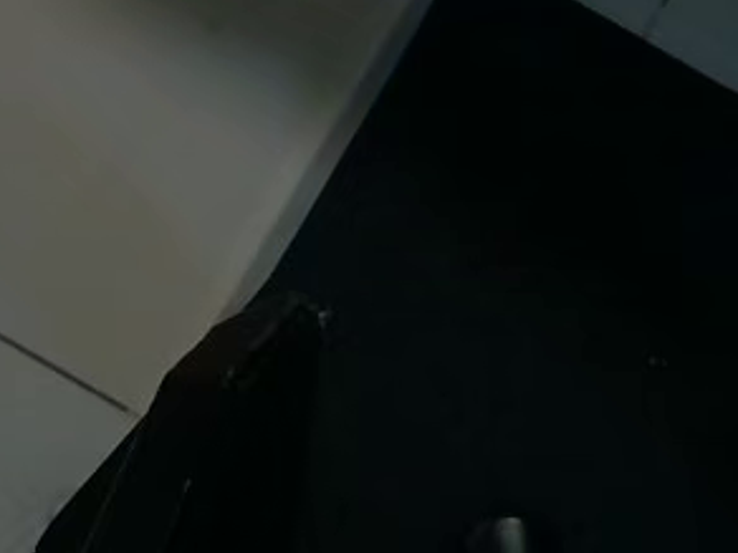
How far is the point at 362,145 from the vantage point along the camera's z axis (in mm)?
659

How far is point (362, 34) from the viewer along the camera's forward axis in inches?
26.14

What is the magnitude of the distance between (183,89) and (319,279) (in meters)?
0.147

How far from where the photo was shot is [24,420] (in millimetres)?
645

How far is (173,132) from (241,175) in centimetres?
5.0

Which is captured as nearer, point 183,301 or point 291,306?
point 291,306

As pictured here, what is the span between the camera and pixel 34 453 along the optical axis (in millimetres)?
645

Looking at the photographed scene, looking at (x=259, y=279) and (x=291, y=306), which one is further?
(x=259, y=279)

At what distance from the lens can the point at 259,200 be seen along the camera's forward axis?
656 millimetres

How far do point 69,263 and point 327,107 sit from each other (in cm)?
18.2

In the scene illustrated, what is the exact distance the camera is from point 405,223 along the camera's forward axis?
0.655 meters

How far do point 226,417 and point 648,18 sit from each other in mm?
642

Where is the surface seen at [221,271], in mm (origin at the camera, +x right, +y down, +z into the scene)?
(-88, -5, 653)

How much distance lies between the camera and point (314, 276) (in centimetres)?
65.3

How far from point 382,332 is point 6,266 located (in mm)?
228

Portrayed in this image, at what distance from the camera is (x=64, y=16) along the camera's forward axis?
26.22 inches

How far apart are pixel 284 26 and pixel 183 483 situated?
61.3cm

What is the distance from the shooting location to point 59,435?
64.5 centimetres

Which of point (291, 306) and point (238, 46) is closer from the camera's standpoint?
point (291, 306)

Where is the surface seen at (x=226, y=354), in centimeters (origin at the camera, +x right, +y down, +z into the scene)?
(-1.2, 0.7, 9.5)

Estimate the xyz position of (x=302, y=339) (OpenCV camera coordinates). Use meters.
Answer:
(-0.006, 0.006, 0.108)
